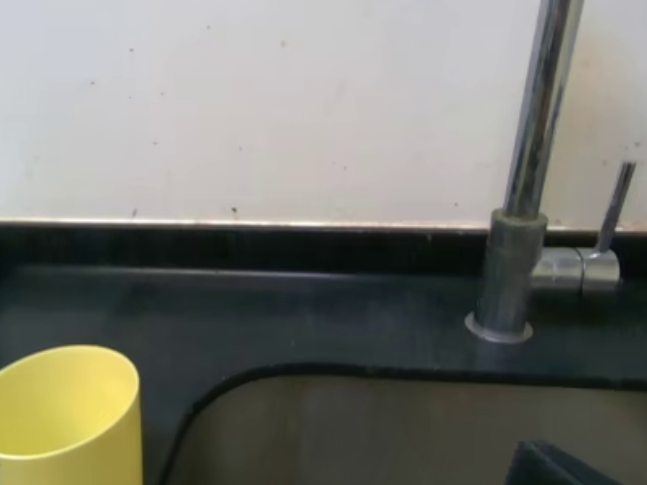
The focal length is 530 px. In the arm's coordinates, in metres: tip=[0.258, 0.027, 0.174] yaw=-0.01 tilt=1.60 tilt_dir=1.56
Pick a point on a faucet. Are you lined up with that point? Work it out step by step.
Faucet: at (523, 267)
Where the gripper would land if lowered straight down: below the image
Gap right in the image ≈ 0.183 m
Gap up in the image ≈ 0.270 m
Image right, in the arm's axes = (cos(yaw), sin(yaw)) = (cos(-0.01), sin(-0.01)) = (1.000, -0.010)
Image up, in the arm's axes = (-sin(yaw), cos(yaw)) = (0.010, 1.000)
Move = gap right × image right + gap up × image up = 0.183 × (1.000, -0.010) + 0.270 × (0.010, 1.000) = (0.186, 0.268) m
New position = tip + move = (0.258, 0.027) + (0.186, 0.268) = (0.444, 0.295) m
Length of the move = √(0.186² + 0.268²) = 0.326 m
Lined up (within 0.02 m)? 0.326 ≥ 0.02, so no
